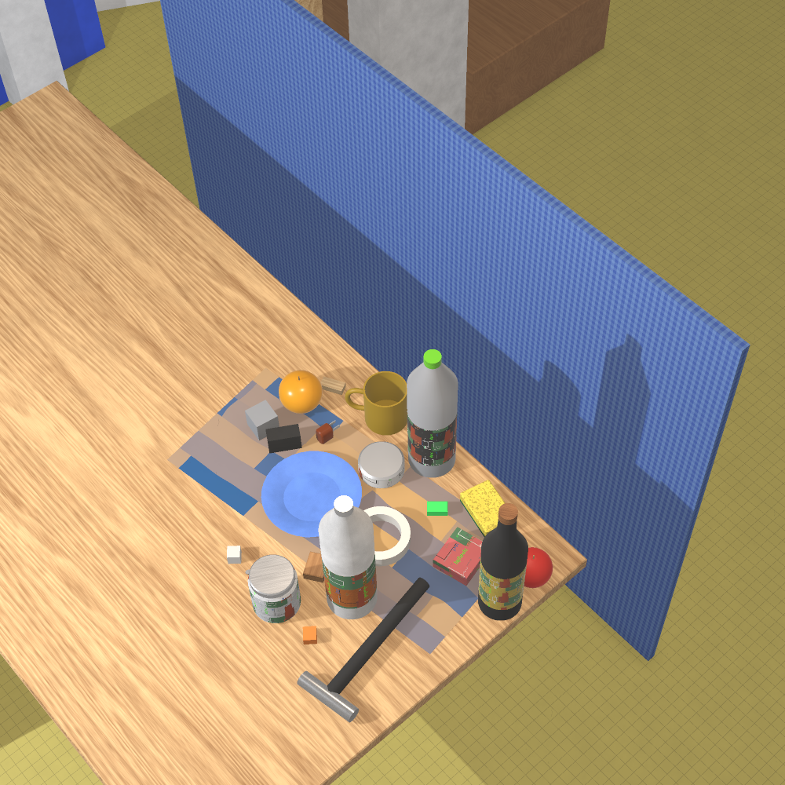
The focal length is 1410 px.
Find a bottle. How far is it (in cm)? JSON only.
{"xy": [348, 560], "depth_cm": 223.9}
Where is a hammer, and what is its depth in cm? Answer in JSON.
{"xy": [361, 657], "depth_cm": 234.1}
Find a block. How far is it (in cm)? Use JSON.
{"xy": [234, 554], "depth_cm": 246.2}
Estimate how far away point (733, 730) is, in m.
3.17
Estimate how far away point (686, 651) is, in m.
3.29
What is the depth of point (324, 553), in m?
2.26
